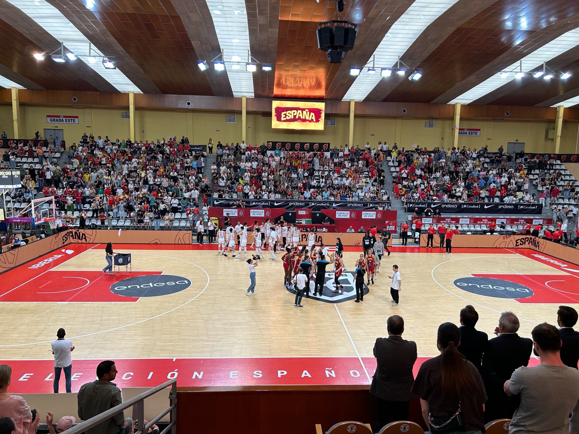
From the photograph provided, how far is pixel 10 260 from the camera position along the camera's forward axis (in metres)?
17.7

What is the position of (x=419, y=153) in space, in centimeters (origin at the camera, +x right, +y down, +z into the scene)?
(1180, -581, 3619)

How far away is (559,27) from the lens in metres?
19.2

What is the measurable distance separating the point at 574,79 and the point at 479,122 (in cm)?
1142

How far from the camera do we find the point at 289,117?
34938 millimetres

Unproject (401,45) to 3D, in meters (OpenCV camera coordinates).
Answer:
(6.18, -9.51, 22.02)

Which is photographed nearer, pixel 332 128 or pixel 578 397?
pixel 578 397

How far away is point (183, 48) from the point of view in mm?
22875

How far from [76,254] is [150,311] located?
10233mm

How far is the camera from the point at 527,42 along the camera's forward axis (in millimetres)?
21266

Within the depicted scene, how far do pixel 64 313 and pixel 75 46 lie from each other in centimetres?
1786

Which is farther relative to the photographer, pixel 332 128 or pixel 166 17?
pixel 332 128

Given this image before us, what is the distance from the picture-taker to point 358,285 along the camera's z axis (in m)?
13.9

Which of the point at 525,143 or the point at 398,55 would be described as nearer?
the point at 398,55

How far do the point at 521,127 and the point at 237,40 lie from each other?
31153 mm

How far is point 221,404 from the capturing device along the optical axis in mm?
4730

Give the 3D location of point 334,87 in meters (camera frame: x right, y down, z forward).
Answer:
(3.46, -10.04, 30.80)

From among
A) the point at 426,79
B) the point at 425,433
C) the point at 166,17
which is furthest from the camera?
the point at 426,79

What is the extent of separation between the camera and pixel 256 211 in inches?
1030

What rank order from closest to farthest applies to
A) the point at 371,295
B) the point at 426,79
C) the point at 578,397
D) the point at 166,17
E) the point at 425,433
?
the point at 578,397, the point at 425,433, the point at 371,295, the point at 166,17, the point at 426,79

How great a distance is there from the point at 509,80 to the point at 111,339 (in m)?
30.3

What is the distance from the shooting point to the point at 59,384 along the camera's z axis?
28.0ft

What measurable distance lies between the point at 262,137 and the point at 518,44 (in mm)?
22439
